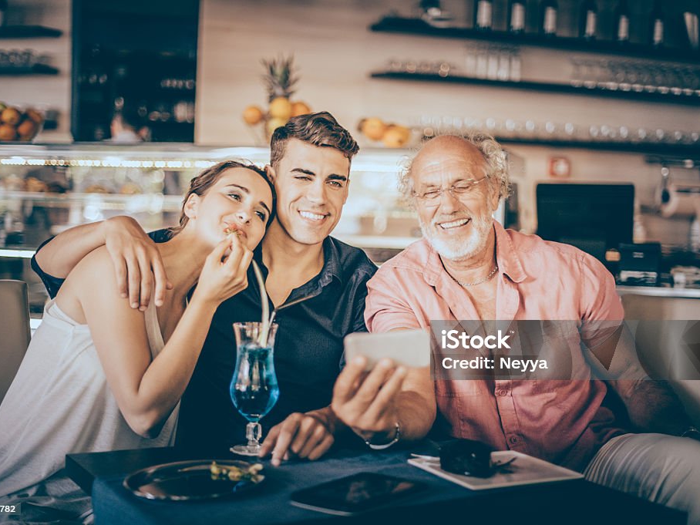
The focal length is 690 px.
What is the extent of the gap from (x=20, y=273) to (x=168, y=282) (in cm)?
168

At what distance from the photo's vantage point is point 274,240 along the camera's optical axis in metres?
2.16

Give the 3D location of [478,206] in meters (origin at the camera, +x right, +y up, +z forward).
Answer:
(0.39, 0.17, 2.12)

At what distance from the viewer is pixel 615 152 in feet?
17.6

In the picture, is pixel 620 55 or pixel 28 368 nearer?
pixel 28 368

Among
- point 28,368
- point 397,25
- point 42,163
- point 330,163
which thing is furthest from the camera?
point 397,25

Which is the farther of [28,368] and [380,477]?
[28,368]

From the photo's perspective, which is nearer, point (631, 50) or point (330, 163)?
point (330, 163)

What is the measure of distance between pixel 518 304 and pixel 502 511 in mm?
959

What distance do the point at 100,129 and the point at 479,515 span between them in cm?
432

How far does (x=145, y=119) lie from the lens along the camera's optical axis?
476 cm

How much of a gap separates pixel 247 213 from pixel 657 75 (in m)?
4.55

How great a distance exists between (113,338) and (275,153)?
88 cm

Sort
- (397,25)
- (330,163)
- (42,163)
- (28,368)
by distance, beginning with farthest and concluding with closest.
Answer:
1. (397,25)
2. (42,163)
3. (330,163)
4. (28,368)

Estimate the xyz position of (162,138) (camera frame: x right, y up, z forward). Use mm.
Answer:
(-1309, 866, 4826)

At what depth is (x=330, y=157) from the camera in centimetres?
213

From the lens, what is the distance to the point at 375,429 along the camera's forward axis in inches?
53.0

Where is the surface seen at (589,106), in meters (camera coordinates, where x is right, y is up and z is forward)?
(1.86, 1.21, 5.37)

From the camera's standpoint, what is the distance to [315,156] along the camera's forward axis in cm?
212

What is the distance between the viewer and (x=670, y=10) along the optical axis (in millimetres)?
5465

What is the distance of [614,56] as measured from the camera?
5389mm

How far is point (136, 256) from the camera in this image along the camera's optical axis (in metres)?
1.64

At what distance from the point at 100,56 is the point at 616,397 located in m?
4.14
